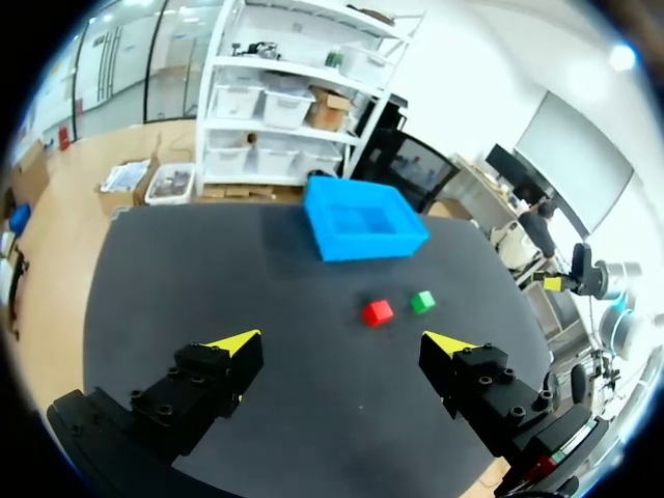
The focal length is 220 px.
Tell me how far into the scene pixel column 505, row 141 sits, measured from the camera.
2.31 m
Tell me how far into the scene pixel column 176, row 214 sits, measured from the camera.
0.31 m
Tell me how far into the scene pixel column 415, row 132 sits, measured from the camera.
2.03 m
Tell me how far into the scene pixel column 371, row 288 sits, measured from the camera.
0.38 m
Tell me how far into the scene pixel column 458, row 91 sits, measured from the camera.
1.66 m
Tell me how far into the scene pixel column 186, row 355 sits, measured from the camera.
0.06 m
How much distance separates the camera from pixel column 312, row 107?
1.23 m
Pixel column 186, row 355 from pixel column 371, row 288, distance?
0.34 m
